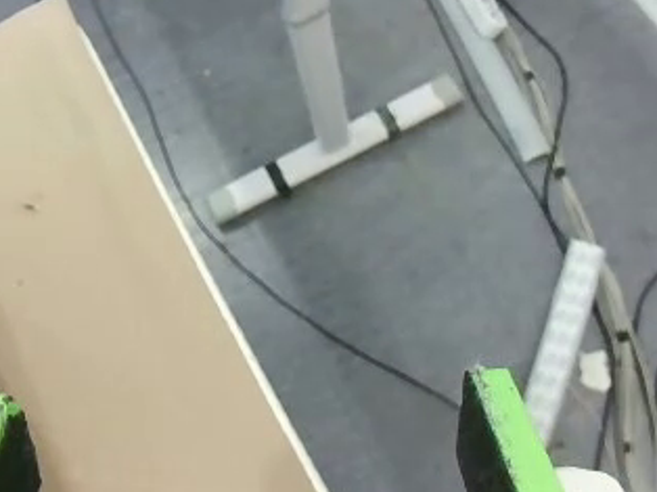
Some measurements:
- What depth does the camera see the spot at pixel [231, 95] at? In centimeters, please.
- The spot at pixel [231, 95] sits about 153.5 centimeters away.
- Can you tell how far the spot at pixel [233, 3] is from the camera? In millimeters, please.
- I'd estimate 1626 millimeters.
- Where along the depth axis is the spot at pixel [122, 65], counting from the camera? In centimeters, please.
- Estimated at 158.1 centimeters.
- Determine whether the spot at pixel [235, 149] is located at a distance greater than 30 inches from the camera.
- yes
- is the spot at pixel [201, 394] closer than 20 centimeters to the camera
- no
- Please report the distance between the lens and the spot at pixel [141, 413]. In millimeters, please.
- The depth is 403 millimeters.
